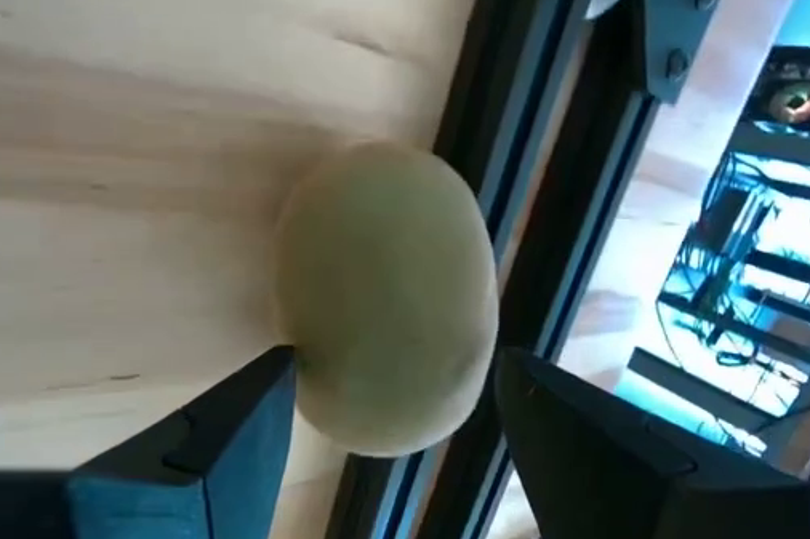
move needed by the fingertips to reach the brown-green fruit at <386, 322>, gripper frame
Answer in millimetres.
My fingers reach the brown-green fruit at <386, 322> once I move 3 mm left, 11 mm up and 1 mm back.
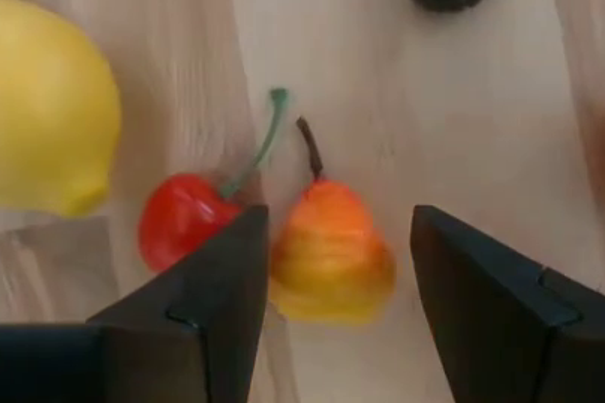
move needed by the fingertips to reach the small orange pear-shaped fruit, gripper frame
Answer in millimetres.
My fingers reach the small orange pear-shaped fruit once I move 5 mm left, 5 mm down and 7 mm back.
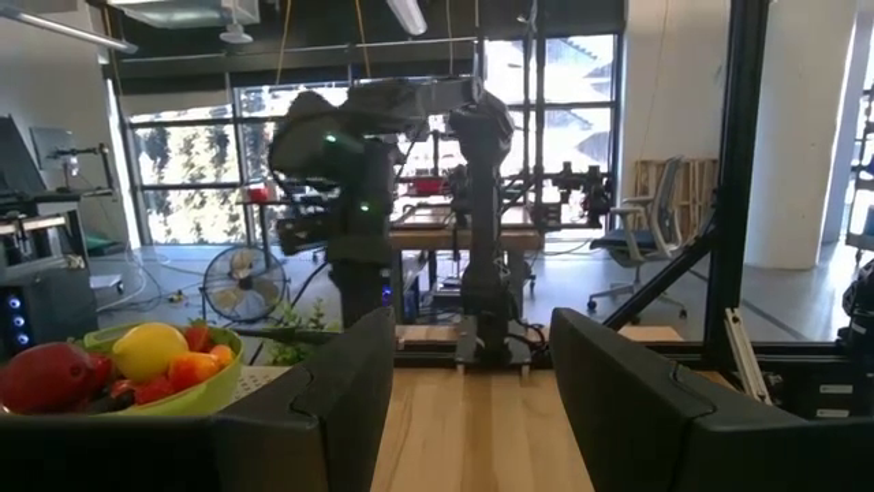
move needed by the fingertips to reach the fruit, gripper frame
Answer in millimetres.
My fingers reach the fruit once I move 214 mm left, 117 mm down and 168 mm forward.
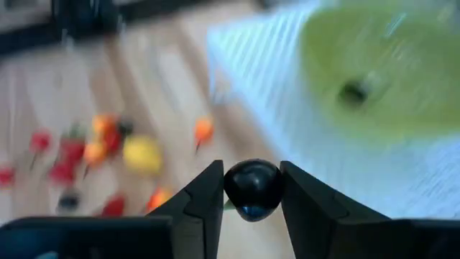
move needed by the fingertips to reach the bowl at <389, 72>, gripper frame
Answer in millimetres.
My fingers reach the bowl once I move 152 mm right, 28 mm up and 148 mm forward.
